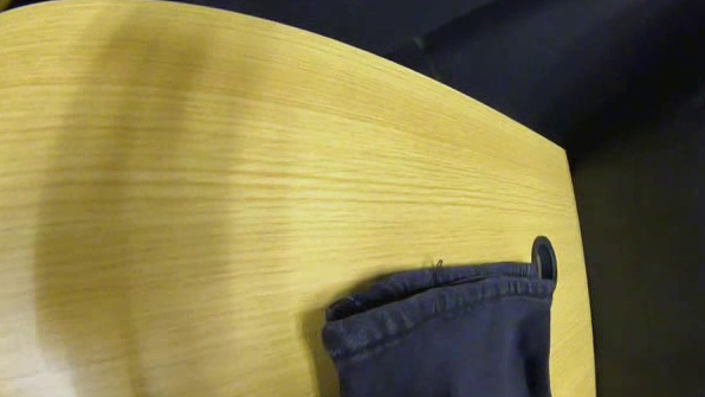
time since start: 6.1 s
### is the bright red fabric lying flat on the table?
the fabric on the table is actually dark navy or black, not bright red.

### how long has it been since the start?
6.1 seconds

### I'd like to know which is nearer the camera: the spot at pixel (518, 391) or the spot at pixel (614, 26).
spot at pixel (518, 391)

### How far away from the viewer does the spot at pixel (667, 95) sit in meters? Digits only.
0.301

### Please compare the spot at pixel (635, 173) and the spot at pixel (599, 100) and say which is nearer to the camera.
spot at pixel (635, 173)

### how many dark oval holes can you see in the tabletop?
just one

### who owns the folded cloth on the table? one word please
unknown

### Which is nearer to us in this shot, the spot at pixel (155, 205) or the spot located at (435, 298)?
spot at pixel (155, 205)

